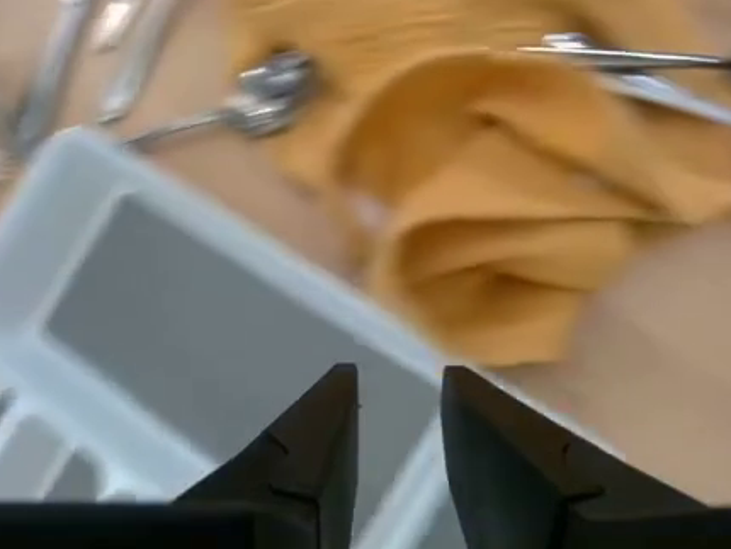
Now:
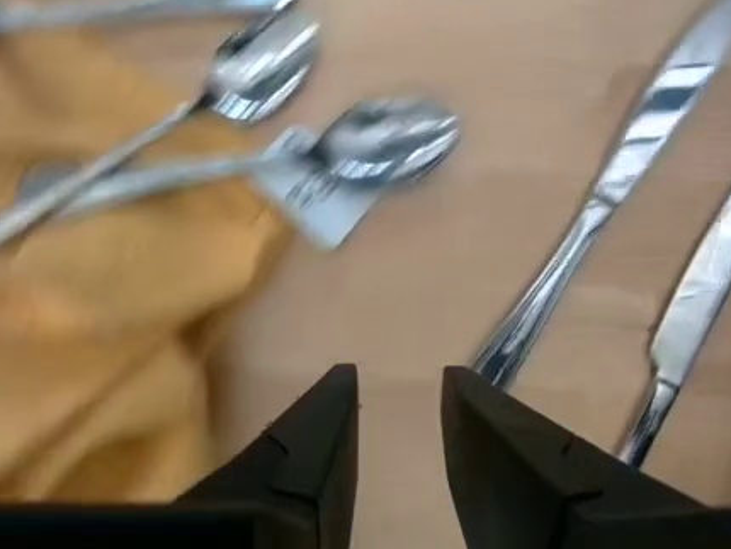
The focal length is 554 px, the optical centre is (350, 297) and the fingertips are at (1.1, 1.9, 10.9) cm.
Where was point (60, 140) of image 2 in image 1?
[610, 13]
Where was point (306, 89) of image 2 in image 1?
out of view
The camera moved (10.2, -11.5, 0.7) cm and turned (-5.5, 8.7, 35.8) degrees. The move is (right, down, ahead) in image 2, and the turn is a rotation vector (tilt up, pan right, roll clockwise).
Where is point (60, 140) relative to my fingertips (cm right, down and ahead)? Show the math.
Same point in image 1: (610, 13)
Lens distortion: small
With the camera's turn undone = (610, 13) rotated by (5.5, -8.7, -35.8) degrees = (299, -123)
Disparity in y = -123 - 140 = -263 px
Pixels from centre = -123 - 297 = -420 px
Depth = (focal length * move down - pixels from centre * move ahead) / disparity = (554 * (-11.5) - (-420) * 0.7) / (-263) = (-6371 - (-294)) / (-263) = -6077 / (-263) = 23.1 cm
Right of the camera = (x - centre x) * depth / focal length = (60 - 350) * 23.1 / 554 = -12.1 cm
Down from the camera = (y - centre y) * depth / focal length = (140 - 297) * 23.1 / 554 = -6.5 cm
From the fingertips = (right, down, depth) - fingertips = (-12.1, -6.5, 23.1) - (1.1, 1.9, 10.9) = (-13.2, -8.4, 12.2) cm
Between the fingers? no
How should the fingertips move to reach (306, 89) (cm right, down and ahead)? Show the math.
Same point in image 1: out of view, so can't triangulate
Estimated depth: about 24.8 cm
Right of the camera = (x - centre x) * depth / focal length = (306 - 350) * 24.8 / 554 = -2.0 cm
Down from the camera = (y - centre y) * depth / focal length = (89 - 297) * 24.8 / 554 = -9.3 cm
From the fingertips = (right, down, depth) - fingertips = (-2.0, -9.3, 24.8) - (1.1, 1.9, 10.9) = (-3.1, -11.2, 13.9) cm
Between the fingers? no
